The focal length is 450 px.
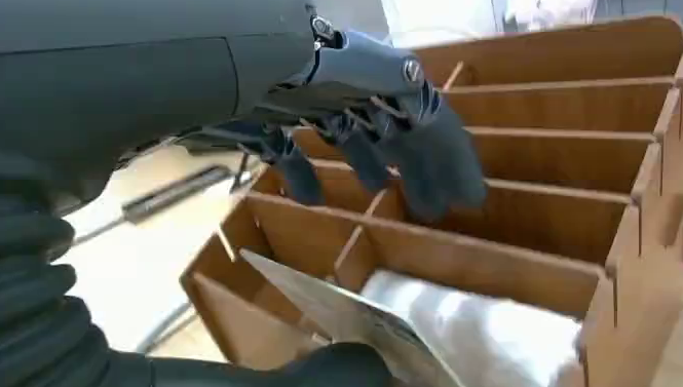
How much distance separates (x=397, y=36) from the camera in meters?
0.469

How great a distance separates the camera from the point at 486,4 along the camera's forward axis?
548 mm

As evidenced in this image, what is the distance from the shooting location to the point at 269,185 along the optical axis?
26.9 cm

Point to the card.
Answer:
(370, 319)

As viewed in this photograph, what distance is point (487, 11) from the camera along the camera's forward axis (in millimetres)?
549

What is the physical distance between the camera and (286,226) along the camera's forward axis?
0.796 feet

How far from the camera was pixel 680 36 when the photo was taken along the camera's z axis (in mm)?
166
